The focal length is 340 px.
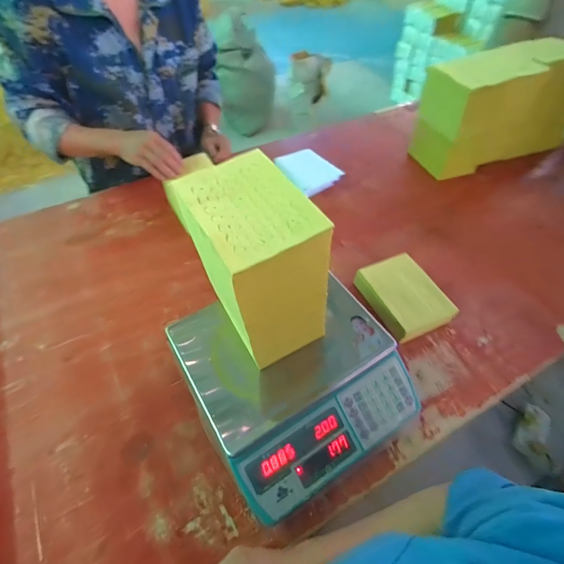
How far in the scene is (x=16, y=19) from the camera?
25.90 inches

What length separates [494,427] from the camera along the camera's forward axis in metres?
1.344

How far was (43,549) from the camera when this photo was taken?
0.451m

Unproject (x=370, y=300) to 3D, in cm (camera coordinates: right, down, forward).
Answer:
(17.5, 3.6, 67.1)

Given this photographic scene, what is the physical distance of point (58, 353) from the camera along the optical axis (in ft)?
2.033

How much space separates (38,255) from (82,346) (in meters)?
0.260

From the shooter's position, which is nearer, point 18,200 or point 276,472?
point 276,472

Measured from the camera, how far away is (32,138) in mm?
762

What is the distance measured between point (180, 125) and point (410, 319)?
76.4 cm

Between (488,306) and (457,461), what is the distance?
0.768 m

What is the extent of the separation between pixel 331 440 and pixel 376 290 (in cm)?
28.6

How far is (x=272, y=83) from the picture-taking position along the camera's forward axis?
2411 mm

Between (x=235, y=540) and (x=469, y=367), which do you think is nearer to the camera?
(x=235, y=540)

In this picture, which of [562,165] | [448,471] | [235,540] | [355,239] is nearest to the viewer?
[235,540]

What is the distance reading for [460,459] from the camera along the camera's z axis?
3.905ft

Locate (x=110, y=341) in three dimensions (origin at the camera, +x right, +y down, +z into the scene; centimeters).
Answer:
(-32.2, 11.2, 63.7)

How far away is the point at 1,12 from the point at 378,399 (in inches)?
39.26

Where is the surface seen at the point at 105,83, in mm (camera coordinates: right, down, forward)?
(-400, -449, 767)

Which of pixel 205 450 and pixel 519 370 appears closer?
pixel 205 450

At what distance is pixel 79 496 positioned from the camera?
49.0cm

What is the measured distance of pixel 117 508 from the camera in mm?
483

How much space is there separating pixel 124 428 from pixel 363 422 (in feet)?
1.230

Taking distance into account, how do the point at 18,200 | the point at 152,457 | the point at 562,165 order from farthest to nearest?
1. the point at 18,200
2. the point at 562,165
3. the point at 152,457
